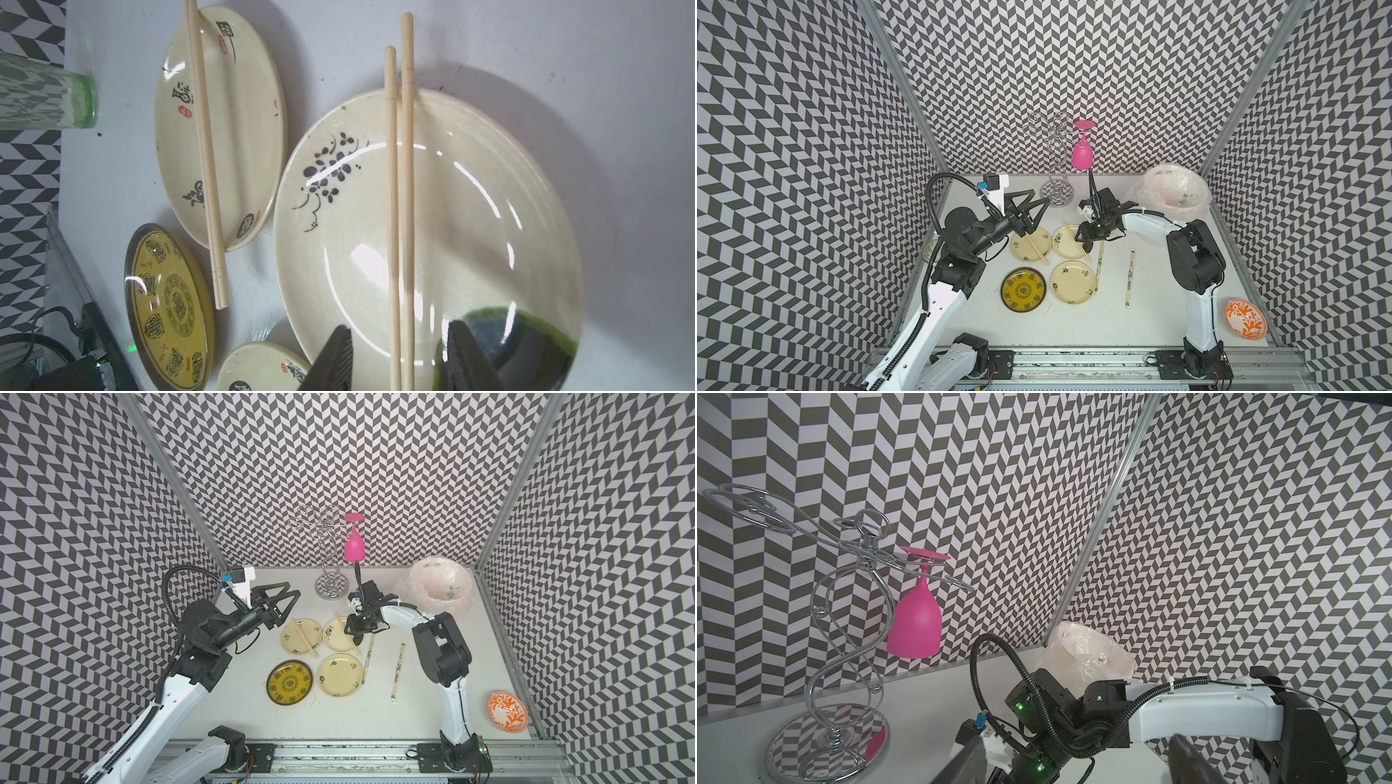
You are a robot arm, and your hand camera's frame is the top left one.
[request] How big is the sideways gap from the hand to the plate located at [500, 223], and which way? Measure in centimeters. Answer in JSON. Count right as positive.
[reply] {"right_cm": 4.6}
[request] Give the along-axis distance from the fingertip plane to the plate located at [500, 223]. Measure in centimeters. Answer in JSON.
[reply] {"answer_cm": 3.0}
